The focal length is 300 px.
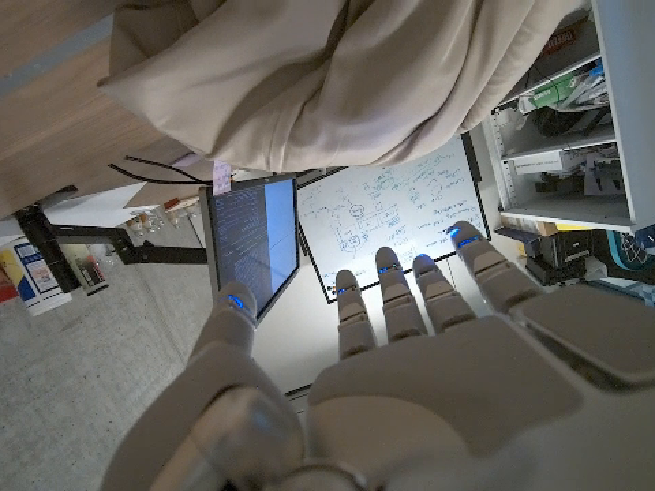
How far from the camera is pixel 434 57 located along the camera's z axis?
0.543 feet

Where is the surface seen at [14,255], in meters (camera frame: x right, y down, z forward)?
(-0.896, 0.028, 0.860)

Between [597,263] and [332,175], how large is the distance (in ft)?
5.953

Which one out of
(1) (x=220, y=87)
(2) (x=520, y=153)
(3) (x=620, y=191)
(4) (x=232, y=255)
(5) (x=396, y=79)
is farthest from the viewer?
(2) (x=520, y=153)

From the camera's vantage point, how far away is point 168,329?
5.552ft

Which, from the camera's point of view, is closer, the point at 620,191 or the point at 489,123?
the point at 620,191

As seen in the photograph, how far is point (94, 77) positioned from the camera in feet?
1.060

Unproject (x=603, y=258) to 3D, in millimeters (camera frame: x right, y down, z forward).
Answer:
(1774, 80, 1950)

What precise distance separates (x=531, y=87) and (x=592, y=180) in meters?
0.545

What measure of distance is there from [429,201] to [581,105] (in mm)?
857

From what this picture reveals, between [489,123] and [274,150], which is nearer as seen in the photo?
[274,150]

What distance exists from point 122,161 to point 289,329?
82.28 inches

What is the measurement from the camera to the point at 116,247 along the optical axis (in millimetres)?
866

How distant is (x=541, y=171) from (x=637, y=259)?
63.3cm

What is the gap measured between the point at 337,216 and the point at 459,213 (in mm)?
816

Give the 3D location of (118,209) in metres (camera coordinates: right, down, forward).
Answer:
(-0.728, -0.114, 1.052)

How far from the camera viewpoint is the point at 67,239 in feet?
2.284

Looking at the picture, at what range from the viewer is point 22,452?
2.901ft

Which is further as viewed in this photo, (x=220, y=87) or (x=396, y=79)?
(x=220, y=87)

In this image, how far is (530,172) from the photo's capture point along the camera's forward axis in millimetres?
1921

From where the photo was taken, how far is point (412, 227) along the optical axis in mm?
2073

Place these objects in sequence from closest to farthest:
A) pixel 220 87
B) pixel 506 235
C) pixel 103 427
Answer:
1. pixel 220 87
2. pixel 103 427
3. pixel 506 235

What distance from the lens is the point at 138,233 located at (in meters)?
1.446
